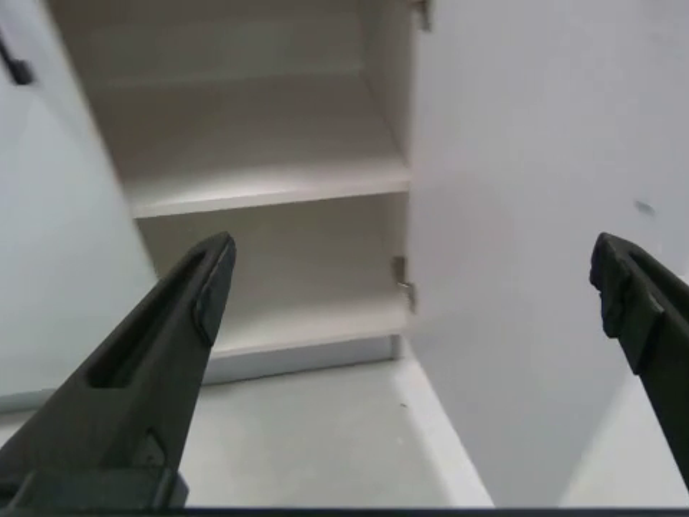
Query: Estimate the true distance between the surface at [412, 154] and the surface at [205, 441].
Result: 58.5 centimeters.
Query: How far into the scene is the surface at [412, 154], counting from the camera?
Result: 61.1 centimeters.
Query: Is the camera closer to the surface at [590, 134] than to the surface at [526, 484]? (Y/N)
Result: Y.
Query: From the camera, how far is the surface at [95, 458]?
Result: 6.5 centimeters.
Query: At what distance from the camera does the surface at [220, 428] appear?
Result: 81.9 centimeters.
Query: Depth reading at the surface at [465, 85]?
Result: 43.6 centimeters.
Query: Tell me how far into the scene the surface at [205, 441] sits, measured from the camera.
Result: 80.3 centimeters.
